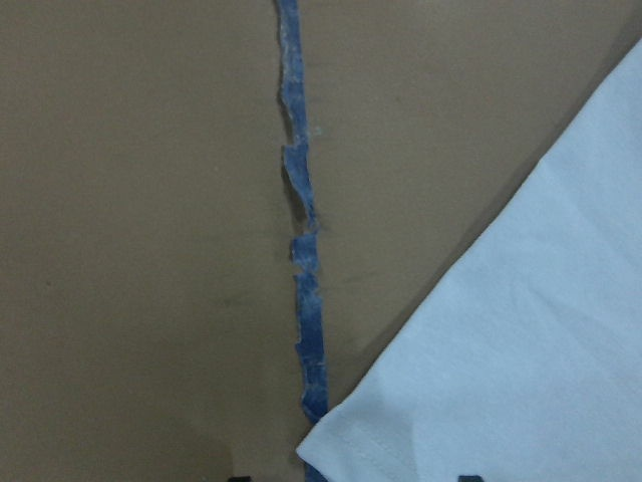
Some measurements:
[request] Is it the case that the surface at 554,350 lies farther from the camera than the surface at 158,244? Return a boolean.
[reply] True
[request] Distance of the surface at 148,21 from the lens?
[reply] 16 centimeters
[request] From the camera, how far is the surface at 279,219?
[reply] 16 centimeters
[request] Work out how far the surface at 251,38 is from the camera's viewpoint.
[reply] 16 centimeters
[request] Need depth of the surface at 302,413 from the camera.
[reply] 16 centimeters
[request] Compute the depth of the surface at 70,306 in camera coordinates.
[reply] 15 centimeters
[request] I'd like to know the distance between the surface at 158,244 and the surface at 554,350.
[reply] 15 centimeters
